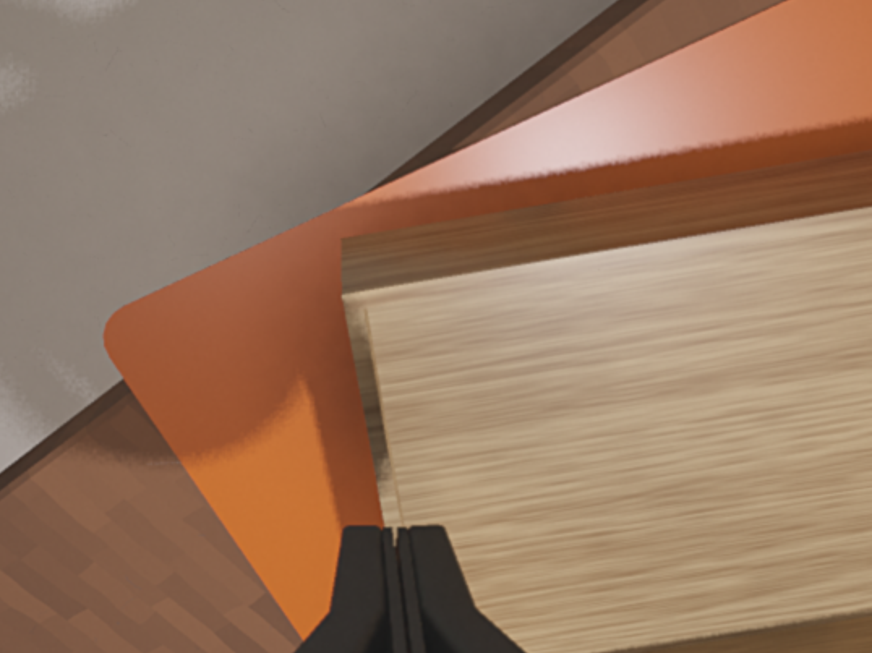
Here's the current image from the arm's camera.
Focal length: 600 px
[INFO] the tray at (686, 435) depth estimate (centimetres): 18.2
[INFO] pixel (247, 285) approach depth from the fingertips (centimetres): 6.9
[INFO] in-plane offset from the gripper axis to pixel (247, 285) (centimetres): left: 3.4 and up: 3.0
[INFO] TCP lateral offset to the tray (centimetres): right: 9.5
